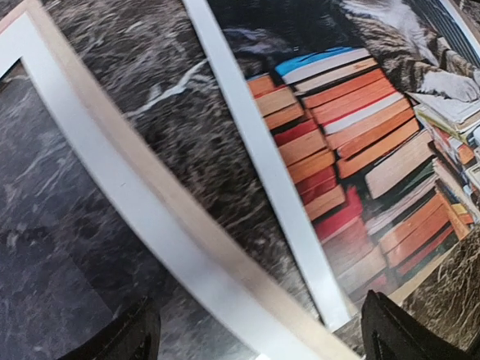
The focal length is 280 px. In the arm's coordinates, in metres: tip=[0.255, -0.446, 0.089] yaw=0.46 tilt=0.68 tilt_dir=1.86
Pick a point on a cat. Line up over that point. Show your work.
Cat: at (415, 61)
Where the gripper would land: (246, 284)
Gap right in the image ≈ 0.153 m
Gap up in the image ≈ 0.171 m
Image right, in the arm's axes = (cos(yaw), sin(yaw)) = (cos(0.46), sin(0.46)) = (0.896, 0.444)
Image up, in the arm's axes = (-sin(yaw), cos(yaw)) = (-0.444, 0.896)
Move = gap right × image right + gap up × image up = 0.153 × (0.896, 0.444) + 0.171 × (-0.444, 0.896) = (0.061, 0.221) m
Target = tip + move = (0.255, -0.446) + (0.061, 0.221) = (0.316, -0.225) m
Distance to move = √(0.061² + 0.221²) = 0.229 m
Lined up already (within 0.02 m)? 0.229 ≥ 0.02, so no
